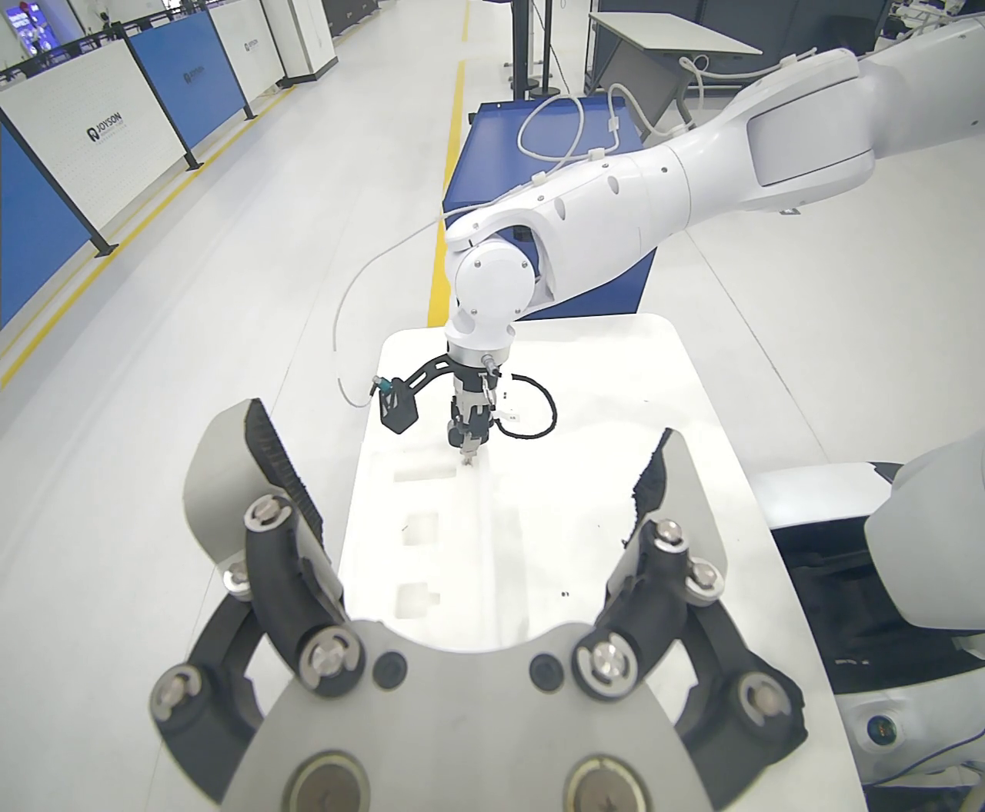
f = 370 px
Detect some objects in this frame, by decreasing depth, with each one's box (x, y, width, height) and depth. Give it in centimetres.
1. white partition panel: [209, 0, 76, 102], 375.3 cm
2. blue partition panel: [132, 12, 113, 135], 303.7 cm
3. white folding table: [585, 12, 177, 111], 209.1 cm
4. blue partition panel: [443, 95, 212, 225], 77.6 cm
5. white folding table: [339, 315, 527, 497], 51.0 cm

